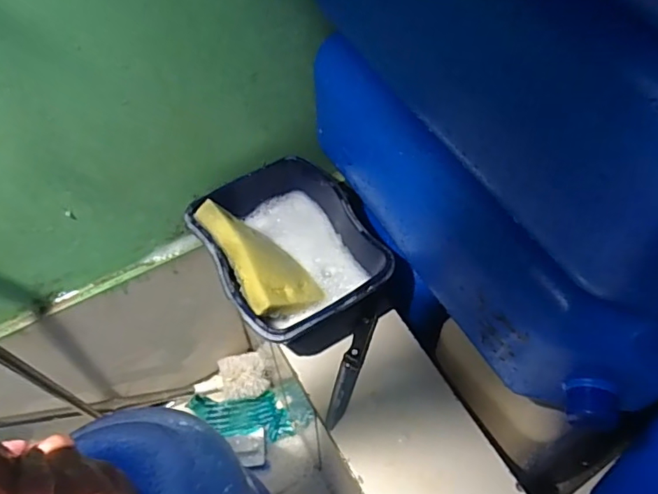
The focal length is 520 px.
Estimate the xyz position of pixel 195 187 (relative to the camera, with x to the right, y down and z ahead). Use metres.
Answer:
(-0.150, -0.068, 0.607)

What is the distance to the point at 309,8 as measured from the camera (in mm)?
497

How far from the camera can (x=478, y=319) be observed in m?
0.431

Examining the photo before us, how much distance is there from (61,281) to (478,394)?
476mm

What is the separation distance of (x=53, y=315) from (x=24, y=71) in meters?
0.302

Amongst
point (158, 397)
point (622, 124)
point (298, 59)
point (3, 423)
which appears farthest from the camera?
point (158, 397)

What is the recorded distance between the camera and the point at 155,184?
0.579 m

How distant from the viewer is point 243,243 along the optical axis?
0.558 metres

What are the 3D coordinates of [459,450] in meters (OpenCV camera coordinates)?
(0.131, 0.204, 0.515)

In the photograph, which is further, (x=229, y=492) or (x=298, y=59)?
(x=298, y=59)

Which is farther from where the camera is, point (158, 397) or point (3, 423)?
point (158, 397)

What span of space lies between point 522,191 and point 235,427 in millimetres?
695

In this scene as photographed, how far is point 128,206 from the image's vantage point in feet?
1.906

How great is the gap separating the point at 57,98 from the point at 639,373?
503 mm

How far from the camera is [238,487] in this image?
1.612 ft

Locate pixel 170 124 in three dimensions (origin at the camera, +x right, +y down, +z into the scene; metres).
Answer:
(-0.156, -0.120, 0.531)

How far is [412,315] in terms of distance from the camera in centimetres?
68.1

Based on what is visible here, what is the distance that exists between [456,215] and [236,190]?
0.993ft

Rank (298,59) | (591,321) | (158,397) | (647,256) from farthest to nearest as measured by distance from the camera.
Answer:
(158,397) > (298,59) > (591,321) > (647,256)

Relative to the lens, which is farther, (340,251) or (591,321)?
(340,251)

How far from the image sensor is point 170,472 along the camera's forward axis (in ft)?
1.598

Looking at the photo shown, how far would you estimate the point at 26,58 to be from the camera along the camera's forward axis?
0.412 meters
